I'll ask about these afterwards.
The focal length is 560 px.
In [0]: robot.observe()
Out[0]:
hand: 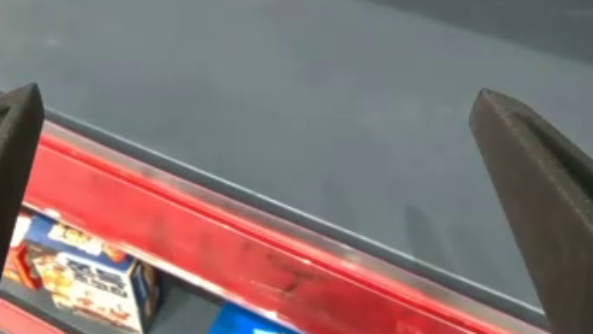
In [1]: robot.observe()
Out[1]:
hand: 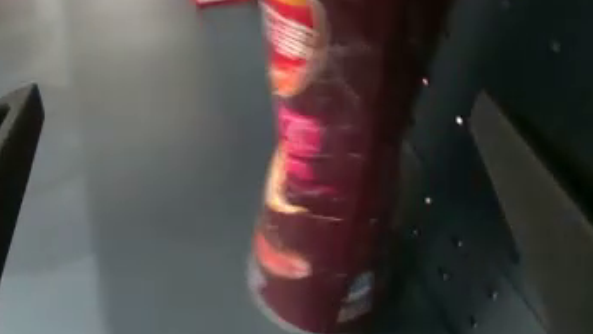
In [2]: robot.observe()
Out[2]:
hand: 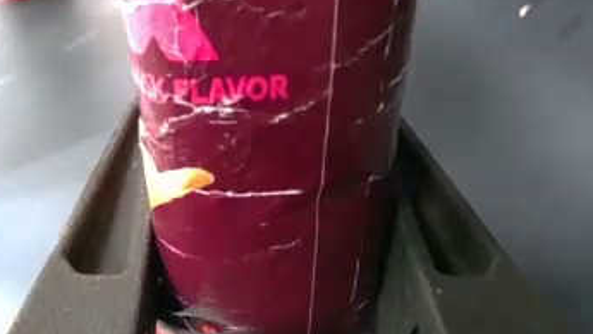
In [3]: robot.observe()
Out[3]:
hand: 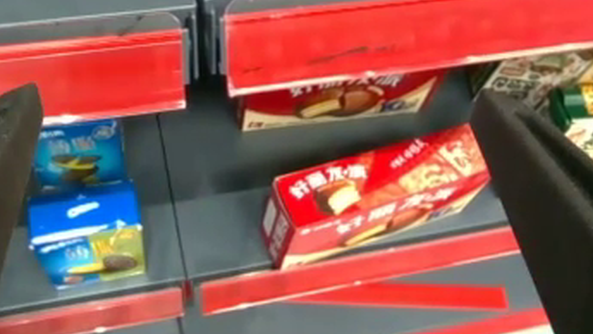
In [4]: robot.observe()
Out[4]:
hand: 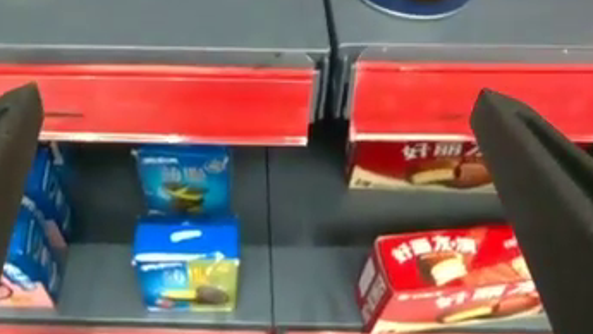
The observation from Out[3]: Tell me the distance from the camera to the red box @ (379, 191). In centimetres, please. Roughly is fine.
around 59 cm

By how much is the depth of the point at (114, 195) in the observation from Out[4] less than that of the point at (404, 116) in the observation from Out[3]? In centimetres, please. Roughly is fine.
10 cm

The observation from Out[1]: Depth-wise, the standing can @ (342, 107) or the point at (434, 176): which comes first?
the standing can @ (342, 107)

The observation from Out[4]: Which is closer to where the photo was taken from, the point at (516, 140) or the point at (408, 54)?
the point at (516, 140)

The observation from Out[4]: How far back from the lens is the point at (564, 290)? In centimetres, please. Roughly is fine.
around 10 cm

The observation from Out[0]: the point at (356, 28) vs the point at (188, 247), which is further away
the point at (356, 28)

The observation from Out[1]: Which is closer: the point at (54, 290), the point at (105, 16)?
the point at (54, 290)

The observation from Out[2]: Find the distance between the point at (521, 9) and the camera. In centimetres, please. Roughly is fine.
around 31 cm

